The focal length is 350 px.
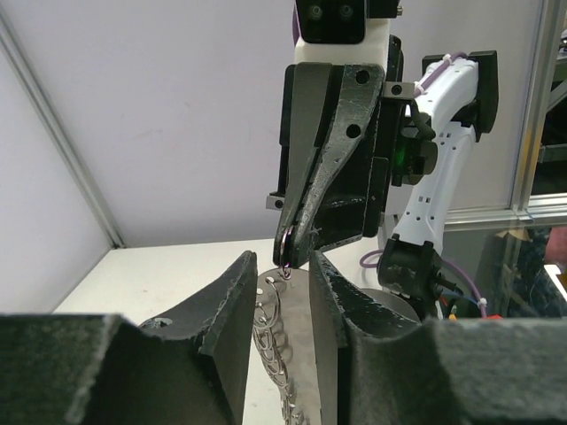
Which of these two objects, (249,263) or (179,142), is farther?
(179,142)

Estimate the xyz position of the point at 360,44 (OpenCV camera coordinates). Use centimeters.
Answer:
(4.6, -10.3, 20.8)

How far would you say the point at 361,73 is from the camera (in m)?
0.19

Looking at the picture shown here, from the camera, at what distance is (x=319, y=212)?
17.1 cm

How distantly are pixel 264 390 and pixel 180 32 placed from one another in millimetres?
646

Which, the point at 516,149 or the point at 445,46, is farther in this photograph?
the point at 516,149

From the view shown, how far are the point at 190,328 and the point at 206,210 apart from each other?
828mm

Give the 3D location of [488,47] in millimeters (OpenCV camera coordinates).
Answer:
(355, -293, 595)

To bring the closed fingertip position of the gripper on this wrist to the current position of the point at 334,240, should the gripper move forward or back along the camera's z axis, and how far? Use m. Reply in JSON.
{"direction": "forward", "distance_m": 0.043}

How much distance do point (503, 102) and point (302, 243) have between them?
0.67 m

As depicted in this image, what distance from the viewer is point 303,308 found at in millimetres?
160

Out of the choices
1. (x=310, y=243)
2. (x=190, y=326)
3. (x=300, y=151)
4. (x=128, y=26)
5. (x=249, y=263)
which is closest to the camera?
(x=190, y=326)

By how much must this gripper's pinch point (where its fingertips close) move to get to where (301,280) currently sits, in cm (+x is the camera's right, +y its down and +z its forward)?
(0.8, 1.0, 0.5)

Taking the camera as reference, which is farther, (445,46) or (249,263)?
(445,46)

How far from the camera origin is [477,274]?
0.61m

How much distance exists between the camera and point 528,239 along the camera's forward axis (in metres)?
0.65

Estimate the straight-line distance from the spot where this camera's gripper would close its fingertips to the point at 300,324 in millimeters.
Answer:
37

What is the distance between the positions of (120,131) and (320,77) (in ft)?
2.41

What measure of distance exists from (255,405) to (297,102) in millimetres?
438

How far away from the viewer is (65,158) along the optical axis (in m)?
0.85

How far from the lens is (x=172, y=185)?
85.7 centimetres

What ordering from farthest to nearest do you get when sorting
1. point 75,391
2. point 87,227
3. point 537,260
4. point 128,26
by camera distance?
1. point 87,227
2. point 128,26
3. point 537,260
4. point 75,391

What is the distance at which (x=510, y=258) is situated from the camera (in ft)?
2.03

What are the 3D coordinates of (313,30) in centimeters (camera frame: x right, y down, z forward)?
(1.8, -11.1, 20.7)

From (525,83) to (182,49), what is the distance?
0.64 metres

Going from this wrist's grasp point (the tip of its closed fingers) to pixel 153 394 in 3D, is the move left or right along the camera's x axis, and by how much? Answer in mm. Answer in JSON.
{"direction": "left", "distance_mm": 16}

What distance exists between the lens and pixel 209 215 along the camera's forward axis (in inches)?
34.83
